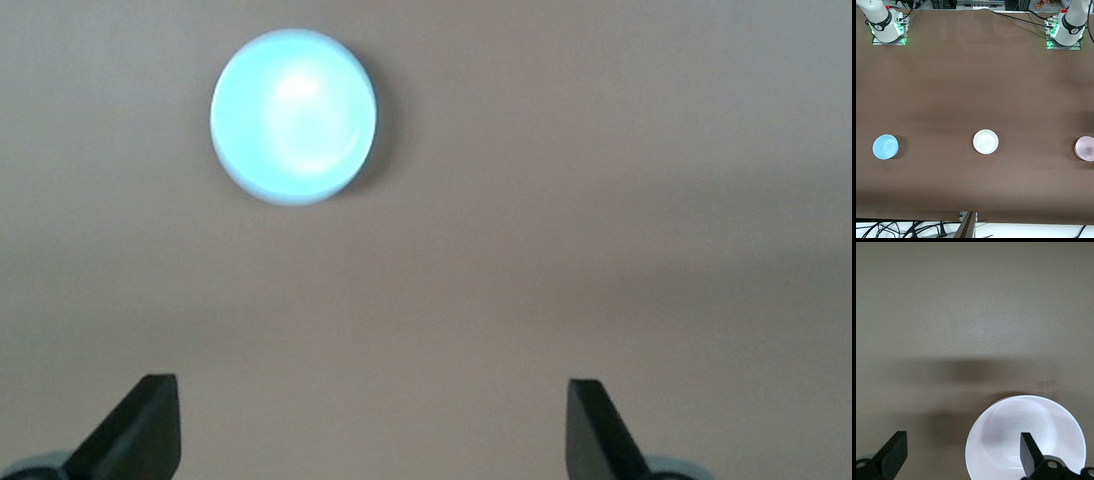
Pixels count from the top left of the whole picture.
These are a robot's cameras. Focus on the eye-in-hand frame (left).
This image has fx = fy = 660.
the blue bowl at (295,119) width:
12.4 cm
measured depth of the blue bowl at (295,119):
51.0 cm
